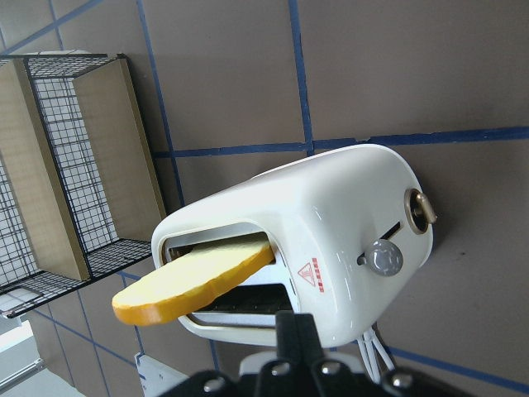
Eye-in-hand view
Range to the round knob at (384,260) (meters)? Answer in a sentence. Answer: Relative to the camera, the round knob at (384,260) sits at a depth of 0.243 m.
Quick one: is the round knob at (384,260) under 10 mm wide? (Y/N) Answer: N.
